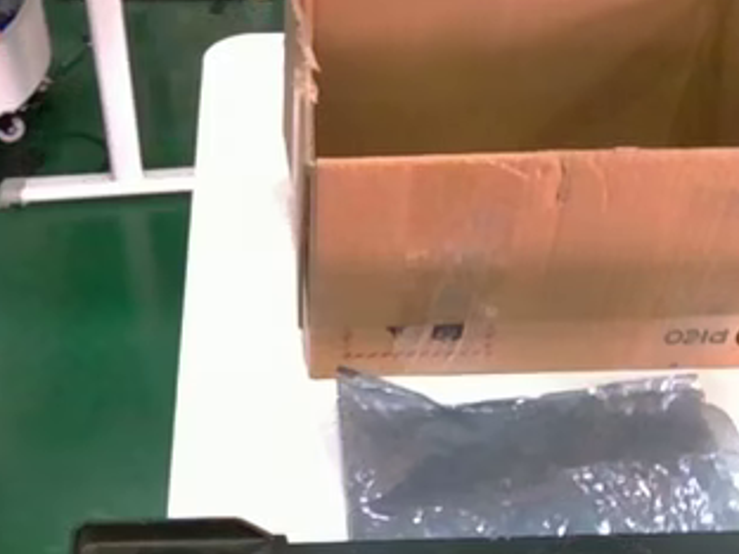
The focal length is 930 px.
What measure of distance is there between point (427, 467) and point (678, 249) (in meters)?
0.190

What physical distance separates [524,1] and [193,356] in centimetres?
35.0

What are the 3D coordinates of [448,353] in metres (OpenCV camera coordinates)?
(0.049, 0.049, 0.593)

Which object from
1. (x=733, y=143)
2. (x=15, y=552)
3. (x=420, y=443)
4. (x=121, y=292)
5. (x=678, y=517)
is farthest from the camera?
(x=121, y=292)

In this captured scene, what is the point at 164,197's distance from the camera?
1.914 m

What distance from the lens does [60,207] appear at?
187.0 cm

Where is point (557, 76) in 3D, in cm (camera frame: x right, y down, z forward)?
(14.1, -15.0, 74.1)

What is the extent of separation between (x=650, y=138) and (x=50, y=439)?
40.40 inches

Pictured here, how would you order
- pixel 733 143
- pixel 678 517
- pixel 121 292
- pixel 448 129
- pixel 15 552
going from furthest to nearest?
pixel 121 292
pixel 15 552
pixel 448 129
pixel 733 143
pixel 678 517

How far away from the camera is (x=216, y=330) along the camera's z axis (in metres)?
0.625

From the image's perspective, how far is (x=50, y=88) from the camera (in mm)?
2218

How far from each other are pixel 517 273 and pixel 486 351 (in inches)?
2.57

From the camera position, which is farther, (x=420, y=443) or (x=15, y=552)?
(x=15, y=552)

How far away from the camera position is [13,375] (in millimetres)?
1509

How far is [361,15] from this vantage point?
0.695 meters

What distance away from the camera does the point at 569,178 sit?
51.3 cm

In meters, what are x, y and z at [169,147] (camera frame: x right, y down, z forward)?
(-0.449, -0.286, 2.078)

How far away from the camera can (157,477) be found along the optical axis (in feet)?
4.486

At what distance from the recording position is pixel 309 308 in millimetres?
554

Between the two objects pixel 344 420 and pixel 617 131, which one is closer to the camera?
pixel 344 420

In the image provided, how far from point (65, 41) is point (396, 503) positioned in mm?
2218

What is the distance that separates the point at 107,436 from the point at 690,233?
1094 millimetres

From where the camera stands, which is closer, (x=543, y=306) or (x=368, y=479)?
(x=368, y=479)
